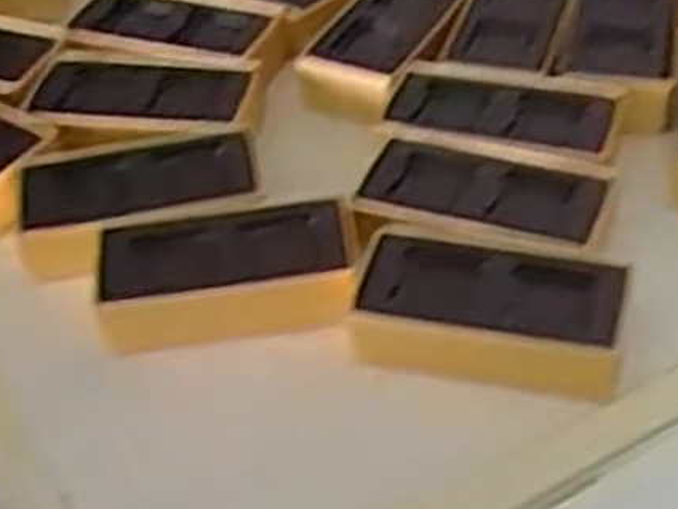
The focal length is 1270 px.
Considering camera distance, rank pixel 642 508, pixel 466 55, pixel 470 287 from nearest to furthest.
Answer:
pixel 642 508 → pixel 470 287 → pixel 466 55

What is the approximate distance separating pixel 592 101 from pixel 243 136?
0.580 feet

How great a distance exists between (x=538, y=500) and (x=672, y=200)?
0.196 m

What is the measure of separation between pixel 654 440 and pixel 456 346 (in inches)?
3.56

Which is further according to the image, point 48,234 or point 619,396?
point 48,234

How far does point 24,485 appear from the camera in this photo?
21.00 inches

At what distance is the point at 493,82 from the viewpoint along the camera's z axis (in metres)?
0.658

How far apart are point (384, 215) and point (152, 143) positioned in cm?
13.7

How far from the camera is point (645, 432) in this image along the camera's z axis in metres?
0.515

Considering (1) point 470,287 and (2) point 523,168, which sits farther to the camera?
(2) point 523,168

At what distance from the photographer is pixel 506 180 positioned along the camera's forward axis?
60.5 centimetres

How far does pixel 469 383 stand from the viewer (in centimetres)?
53.3

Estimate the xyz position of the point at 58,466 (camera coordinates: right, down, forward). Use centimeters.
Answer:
(-11.6, 8.8, 52.7)

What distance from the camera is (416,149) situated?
24.61 inches

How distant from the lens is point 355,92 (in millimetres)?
680

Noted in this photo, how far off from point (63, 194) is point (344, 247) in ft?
0.512

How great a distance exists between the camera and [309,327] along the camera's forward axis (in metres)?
0.569

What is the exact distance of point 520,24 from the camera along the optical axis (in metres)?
0.706

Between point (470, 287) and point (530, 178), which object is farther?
point (530, 178)

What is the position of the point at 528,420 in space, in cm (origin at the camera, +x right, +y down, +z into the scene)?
(7.8, 6.9, 52.0)

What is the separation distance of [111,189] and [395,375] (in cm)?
18.6

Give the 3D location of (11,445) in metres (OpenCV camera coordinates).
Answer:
(-0.138, 0.081, 0.542)

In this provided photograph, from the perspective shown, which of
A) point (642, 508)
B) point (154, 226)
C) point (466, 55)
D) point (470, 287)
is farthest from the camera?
point (466, 55)
